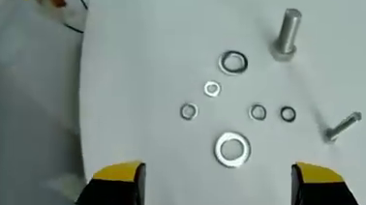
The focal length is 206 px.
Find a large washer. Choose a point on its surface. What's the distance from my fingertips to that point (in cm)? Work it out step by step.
Where the fingertips would meet: pixel (214, 170), depth ≈ 12.5 cm
Large washer: pixel (231, 149), depth ≈ 18.8 cm
Forward = object depth − fingertip depth = 18.8 − 12.5 = 6.3 cm
Right of the fingertips ≈ 1.9 cm
Down from the fingertips ≈ 0.7 cm
Total distance = √(forward² + right² + down²) = √(6.3² + 1.9² + 0.7²) = 6.6 cm
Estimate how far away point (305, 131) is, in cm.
18.9
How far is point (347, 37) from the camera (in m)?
0.251
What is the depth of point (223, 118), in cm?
20.6
